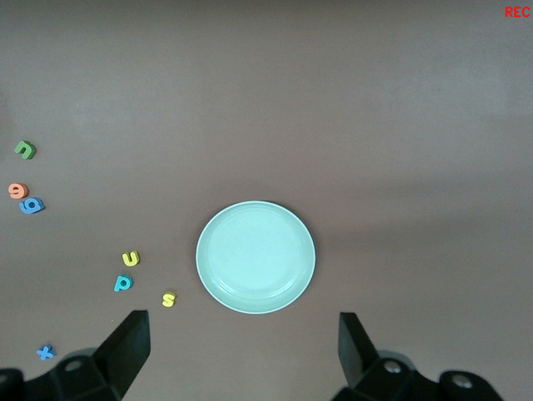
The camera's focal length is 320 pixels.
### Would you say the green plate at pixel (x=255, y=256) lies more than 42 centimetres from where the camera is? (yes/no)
Yes

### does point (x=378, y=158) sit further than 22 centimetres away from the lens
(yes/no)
Yes

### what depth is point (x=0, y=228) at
55.2 centimetres

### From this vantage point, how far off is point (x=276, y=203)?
54.0 centimetres

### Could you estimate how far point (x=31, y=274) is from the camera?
56.9 centimetres

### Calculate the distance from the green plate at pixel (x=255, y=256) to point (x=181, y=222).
13.8 centimetres

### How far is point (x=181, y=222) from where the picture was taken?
54.8 centimetres

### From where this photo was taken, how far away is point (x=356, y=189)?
53.4 centimetres

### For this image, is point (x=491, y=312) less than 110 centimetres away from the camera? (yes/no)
Yes

